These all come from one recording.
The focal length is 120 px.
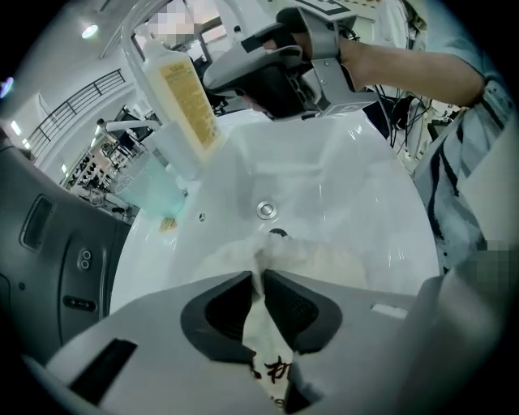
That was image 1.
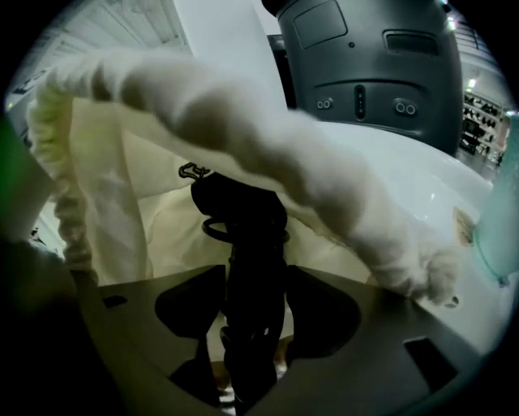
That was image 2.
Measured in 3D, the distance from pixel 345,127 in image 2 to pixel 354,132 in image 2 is 2.4 cm.
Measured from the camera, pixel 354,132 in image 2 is 15.7 cm away.
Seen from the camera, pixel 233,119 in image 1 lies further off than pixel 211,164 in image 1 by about 7.6 cm.
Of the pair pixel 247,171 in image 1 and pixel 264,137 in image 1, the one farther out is pixel 247,171 in image 1.
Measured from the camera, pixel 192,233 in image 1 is 19.9 cm away.
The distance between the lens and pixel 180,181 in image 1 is 22.9 cm.
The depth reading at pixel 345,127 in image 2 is 17.3 cm.
